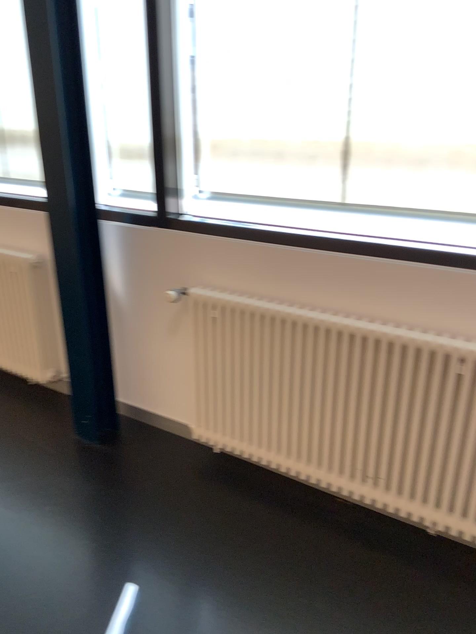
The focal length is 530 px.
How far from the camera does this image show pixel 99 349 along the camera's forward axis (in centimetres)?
270

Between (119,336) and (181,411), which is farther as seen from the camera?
(119,336)

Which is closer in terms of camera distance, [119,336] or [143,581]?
[143,581]

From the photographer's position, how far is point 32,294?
9.15 feet

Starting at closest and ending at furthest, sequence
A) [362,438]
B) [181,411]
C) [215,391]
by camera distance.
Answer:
[362,438]
[215,391]
[181,411]

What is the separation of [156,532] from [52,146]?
1.65 m

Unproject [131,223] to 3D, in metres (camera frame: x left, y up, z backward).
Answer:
(0.48, 0.39, -2.38)

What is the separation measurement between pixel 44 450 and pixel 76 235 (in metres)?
1.04

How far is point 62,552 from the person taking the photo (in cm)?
196

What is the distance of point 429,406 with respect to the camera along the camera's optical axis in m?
1.88

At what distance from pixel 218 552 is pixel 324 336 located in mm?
900

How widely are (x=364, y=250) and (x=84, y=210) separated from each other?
4.24ft

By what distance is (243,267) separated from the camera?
84.1 inches

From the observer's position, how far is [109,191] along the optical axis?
2.38 m

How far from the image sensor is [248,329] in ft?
6.90

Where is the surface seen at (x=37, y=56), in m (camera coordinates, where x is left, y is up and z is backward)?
(0.79, 1.00, -2.08)

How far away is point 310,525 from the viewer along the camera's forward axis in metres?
2.10

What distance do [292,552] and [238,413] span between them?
58cm

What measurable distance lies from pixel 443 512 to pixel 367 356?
2.29 ft

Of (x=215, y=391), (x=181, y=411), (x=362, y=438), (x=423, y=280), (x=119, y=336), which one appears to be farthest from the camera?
(x=119, y=336)

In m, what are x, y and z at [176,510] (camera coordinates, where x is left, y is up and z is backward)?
(0.25, -0.83, -2.17)

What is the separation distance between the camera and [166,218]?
231cm

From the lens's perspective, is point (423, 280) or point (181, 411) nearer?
point (423, 280)
